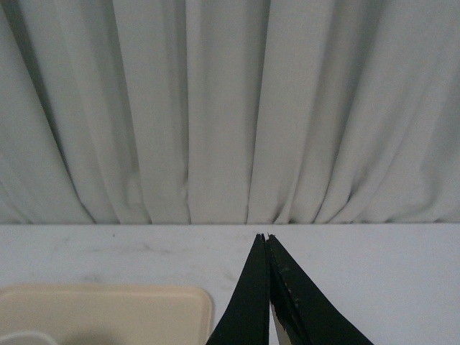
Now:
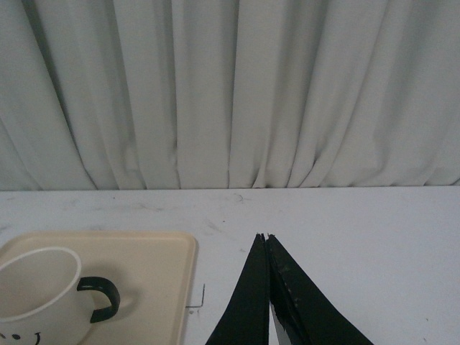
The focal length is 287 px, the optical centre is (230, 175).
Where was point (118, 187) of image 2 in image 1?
[119, 222]
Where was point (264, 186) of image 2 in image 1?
[288, 222]
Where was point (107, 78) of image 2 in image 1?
[105, 100]
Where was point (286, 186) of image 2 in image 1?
[313, 221]
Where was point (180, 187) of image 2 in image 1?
[190, 222]
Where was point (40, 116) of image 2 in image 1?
[27, 144]
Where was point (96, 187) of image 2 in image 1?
[94, 221]
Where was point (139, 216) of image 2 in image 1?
[143, 261]
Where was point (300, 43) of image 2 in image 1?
[341, 58]
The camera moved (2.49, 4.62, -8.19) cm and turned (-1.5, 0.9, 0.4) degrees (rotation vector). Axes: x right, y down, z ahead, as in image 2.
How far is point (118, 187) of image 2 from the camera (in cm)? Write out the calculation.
In image 1: (119, 222)
Lens distortion: small
With the camera's turn undone = (119, 222) rotated by (1.5, -0.9, -0.4) degrees = (115, 215)
Disparity in y = 215 - 187 = 28 px
Pixels from centre = 215 - 175 = 40 px
Depth = (focal length * move down - pixels from centre * move ahead) / disparity = (287 * 4.62 - 40 * (-8.19)) / 28 = (1325.94 - (-327.6)) / 28 = 1653.54 / 28 = 59.1 cm
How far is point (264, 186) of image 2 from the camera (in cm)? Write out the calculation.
In image 1: (288, 222)
Lens distortion: small
With the camera's turn undone = (288, 222) rotated by (1.5, -0.9, -0.4) degrees = (283, 214)
Disparity in y = 214 - 186 = 28 px
Pixels from centre = 214 - 175 = 39 px
Depth = (focal length * move down - pixels from centre * move ahead) / disparity = (287 * 4.62 - 39 * (-8.19)) / 28 = (1325.94 - (-319.41)) / 28 = 1645.35 / 28 = 58.8 cm
